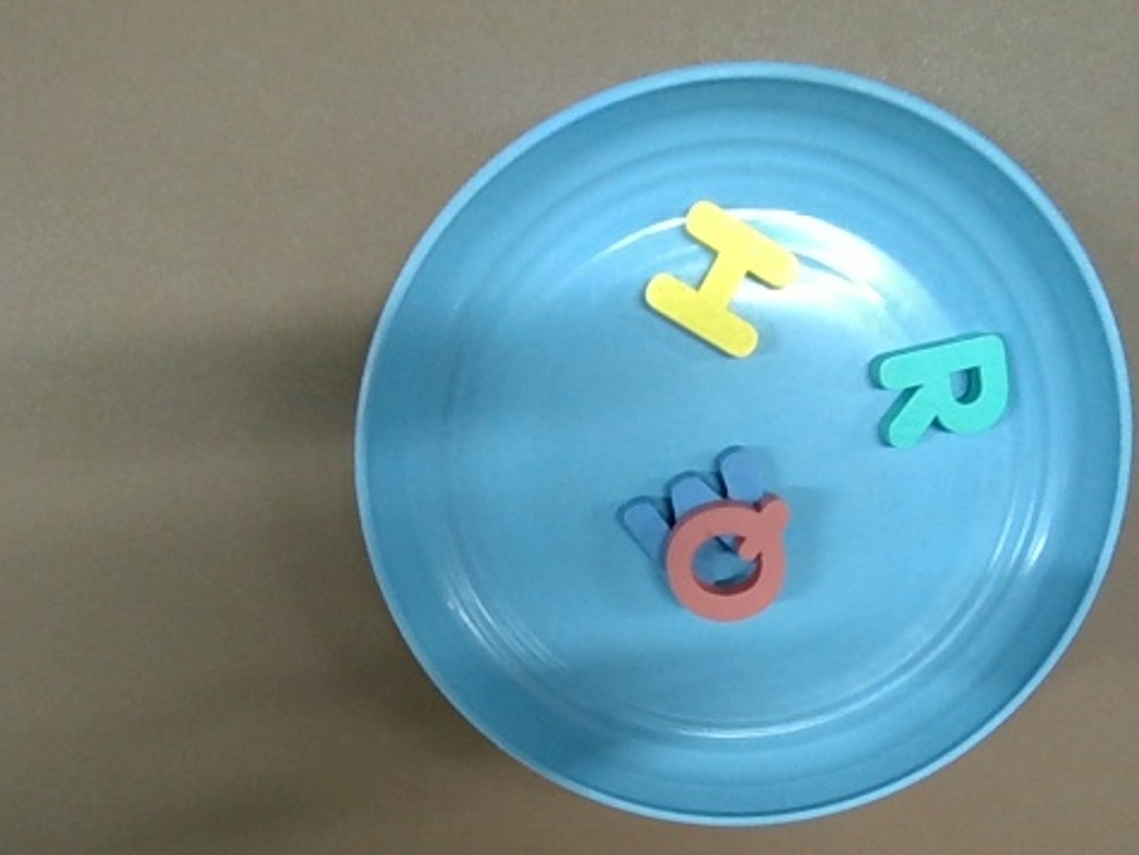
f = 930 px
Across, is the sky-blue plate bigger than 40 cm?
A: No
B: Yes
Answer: A
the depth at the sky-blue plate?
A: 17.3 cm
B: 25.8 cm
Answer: B
